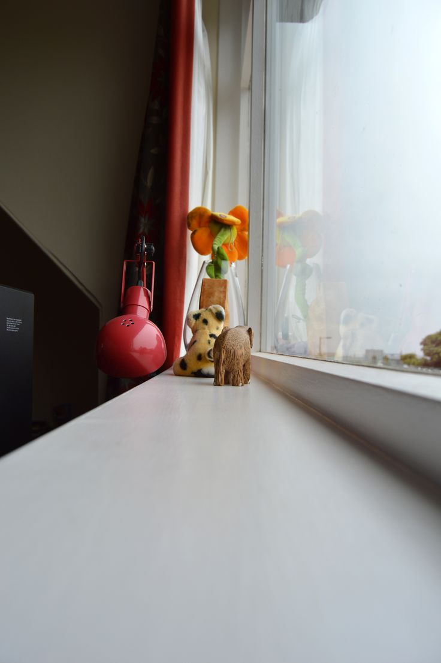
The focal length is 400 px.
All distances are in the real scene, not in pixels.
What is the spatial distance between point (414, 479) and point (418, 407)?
4 cm

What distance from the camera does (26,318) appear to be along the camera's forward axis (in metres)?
0.92

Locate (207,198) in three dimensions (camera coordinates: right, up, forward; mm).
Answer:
(-63, 619, 1858)

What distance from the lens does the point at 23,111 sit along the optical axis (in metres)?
1.92

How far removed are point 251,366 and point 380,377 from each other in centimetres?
71

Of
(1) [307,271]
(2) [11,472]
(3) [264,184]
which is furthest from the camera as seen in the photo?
(3) [264,184]

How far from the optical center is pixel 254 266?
123 cm

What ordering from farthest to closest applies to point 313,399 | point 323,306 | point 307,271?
point 307,271
point 323,306
point 313,399

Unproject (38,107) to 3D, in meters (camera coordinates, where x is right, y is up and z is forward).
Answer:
(-0.88, 1.08, 1.93)

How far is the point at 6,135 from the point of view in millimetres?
1909

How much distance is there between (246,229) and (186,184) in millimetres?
319

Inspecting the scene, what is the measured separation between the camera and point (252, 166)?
49.8 inches

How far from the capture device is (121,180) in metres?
1.94

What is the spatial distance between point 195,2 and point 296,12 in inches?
37.7

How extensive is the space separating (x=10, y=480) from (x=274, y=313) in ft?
2.99

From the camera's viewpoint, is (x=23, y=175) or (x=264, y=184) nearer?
(x=264, y=184)

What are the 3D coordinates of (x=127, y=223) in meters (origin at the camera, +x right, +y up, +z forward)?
(-0.45, 0.52, 1.92)

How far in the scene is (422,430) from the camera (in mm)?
214

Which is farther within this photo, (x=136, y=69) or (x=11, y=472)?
(x=136, y=69)

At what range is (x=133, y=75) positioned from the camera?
1.96 metres

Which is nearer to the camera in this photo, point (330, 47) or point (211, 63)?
point (330, 47)

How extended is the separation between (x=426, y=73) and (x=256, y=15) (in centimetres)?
138

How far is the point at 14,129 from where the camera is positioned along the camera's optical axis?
1.91 meters
